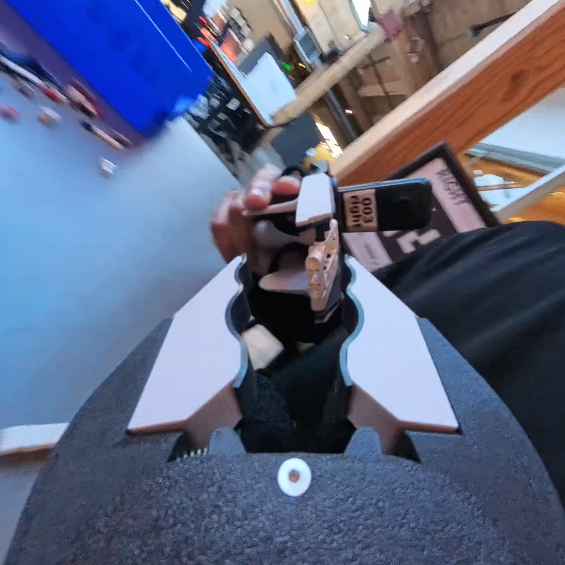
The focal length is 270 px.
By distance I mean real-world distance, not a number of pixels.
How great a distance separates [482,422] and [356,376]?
0.097 ft

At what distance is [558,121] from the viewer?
2.21 m

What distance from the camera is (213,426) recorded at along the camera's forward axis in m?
0.07

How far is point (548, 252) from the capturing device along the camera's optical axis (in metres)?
0.28

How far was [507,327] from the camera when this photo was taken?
9.24 inches

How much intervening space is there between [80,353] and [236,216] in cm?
13.9

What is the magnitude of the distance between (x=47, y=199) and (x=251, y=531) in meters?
0.24

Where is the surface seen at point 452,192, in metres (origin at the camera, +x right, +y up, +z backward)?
(0.367, 0.193, -0.567)

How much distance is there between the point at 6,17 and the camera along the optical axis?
27.9 cm

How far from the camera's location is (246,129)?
3.10 m

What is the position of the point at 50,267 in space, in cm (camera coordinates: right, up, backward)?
(-13.7, 0.9, -17.2)

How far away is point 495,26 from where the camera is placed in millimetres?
3088

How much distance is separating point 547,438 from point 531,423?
12mm

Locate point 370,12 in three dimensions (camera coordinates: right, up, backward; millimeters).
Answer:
(1466, 4428, -4477)

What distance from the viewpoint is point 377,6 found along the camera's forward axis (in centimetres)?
401.4

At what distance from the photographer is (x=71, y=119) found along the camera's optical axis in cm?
26.9

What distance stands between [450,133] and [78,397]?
0.90 m

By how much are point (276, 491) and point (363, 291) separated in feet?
0.25
